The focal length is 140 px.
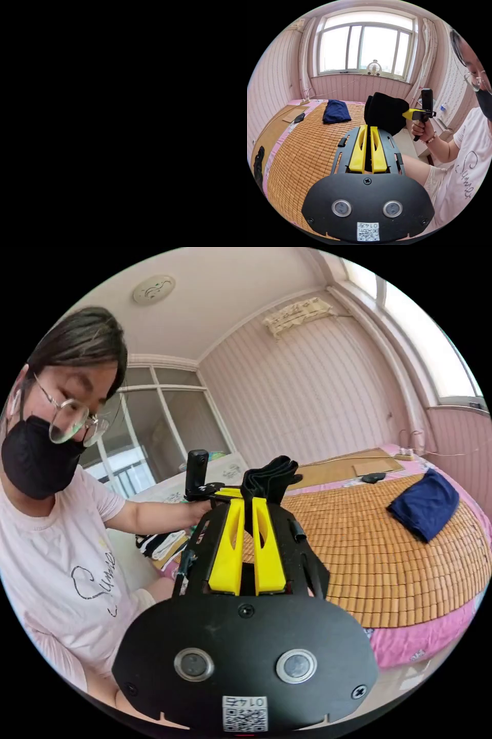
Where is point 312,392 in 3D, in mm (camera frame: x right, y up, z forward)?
(965, 1489, 1581)

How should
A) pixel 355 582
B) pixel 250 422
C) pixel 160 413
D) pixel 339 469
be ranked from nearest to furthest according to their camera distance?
pixel 355 582 < pixel 339 469 < pixel 160 413 < pixel 250 422

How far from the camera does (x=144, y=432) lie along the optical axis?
148.9cm

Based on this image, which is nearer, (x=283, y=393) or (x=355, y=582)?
(x=355, y=582)

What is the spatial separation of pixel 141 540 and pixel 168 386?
2200 mm

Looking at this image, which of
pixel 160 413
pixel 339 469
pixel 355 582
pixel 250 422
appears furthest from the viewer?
pixel 250 422

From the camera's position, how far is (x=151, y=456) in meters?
1.58

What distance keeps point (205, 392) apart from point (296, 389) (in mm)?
1704

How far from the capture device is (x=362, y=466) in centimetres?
107.4

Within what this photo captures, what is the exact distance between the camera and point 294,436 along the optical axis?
203.7cm

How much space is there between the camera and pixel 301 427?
75.37 inches

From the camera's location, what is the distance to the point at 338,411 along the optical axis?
4.983ft

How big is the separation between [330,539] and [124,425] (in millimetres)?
2255

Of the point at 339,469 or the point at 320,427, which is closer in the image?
the point at 339,469

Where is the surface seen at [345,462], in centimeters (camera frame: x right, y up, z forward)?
(114.4, 39.0, 136.1)

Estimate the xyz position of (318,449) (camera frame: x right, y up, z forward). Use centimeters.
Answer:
(111.8, 72.8, 192.9)

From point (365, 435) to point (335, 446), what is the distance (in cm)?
47.5

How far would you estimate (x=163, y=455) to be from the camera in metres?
1.70

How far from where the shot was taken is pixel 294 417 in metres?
1.90

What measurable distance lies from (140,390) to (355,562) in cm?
269.3

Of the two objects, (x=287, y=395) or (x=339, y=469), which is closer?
(x=339, y=469)

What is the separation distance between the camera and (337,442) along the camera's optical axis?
1.73 metres

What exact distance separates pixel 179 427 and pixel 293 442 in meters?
1.78
